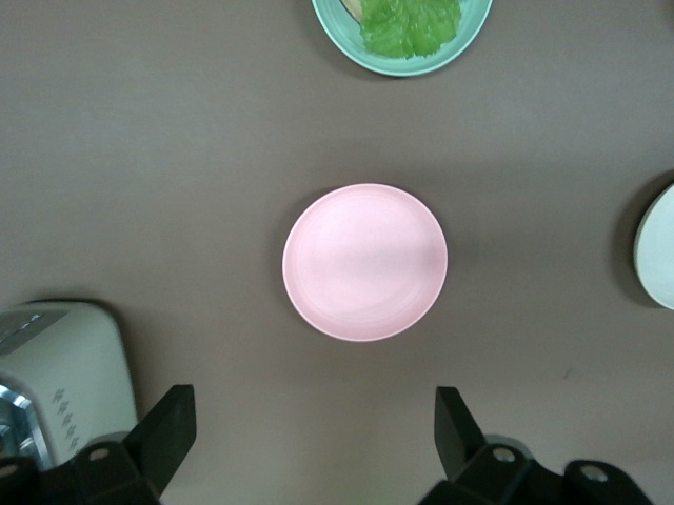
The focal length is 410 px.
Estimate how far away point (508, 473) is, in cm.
9.8
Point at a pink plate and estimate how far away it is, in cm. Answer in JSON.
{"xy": [365, 251], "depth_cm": 50.3}
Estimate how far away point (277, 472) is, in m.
0.578
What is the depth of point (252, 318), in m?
0.516
